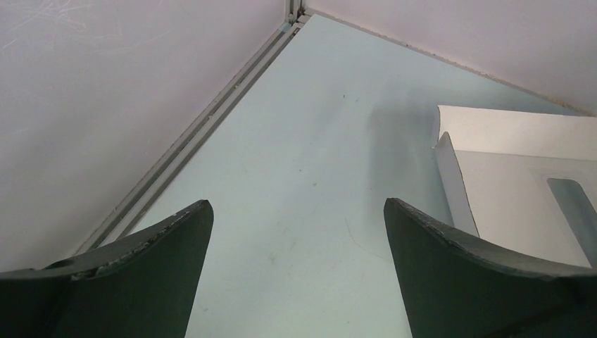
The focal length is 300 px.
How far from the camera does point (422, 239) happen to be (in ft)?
0.338

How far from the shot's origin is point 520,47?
19.88 inches

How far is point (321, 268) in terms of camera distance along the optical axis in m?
0.361

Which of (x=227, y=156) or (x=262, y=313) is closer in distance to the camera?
(x=262, y=313)

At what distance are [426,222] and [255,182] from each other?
32.2 centimetres

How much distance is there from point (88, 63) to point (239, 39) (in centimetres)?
27.0

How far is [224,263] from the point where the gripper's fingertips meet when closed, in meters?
0.243

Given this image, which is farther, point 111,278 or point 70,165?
point 70,165

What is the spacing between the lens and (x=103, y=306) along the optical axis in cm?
6.8

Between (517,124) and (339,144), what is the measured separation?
0.241 metres

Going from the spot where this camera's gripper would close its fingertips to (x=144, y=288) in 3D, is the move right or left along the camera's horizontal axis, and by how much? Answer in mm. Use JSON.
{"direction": "left", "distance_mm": 43}

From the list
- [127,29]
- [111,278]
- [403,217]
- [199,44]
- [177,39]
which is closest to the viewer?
[111,278]

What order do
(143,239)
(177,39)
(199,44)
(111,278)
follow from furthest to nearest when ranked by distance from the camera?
(199,44) → (177,39) → (143,239) → (111,278)

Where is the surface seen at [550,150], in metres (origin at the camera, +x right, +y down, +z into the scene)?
(0.356, -0.027, 0.428)

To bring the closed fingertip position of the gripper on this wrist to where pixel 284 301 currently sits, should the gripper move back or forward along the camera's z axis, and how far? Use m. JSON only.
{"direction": "forward", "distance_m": 0.191}

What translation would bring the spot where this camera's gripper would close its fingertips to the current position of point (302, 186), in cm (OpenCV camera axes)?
(0.4, 0.5, 26.3)

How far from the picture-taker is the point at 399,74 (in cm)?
53.3

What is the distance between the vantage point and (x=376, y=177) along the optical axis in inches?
16.83

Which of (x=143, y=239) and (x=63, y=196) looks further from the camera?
(x=63, y=196)

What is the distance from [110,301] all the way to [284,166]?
1.174ft

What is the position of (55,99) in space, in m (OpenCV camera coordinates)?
(-0.238, -0.068, 0.292)

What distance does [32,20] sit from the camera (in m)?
0.249

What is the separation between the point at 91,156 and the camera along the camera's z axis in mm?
356

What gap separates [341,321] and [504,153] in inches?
12.85

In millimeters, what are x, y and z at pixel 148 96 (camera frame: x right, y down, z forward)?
(-199, -95, 395)

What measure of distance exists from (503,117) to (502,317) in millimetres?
418

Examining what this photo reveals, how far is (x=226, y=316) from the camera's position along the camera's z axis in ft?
1.077
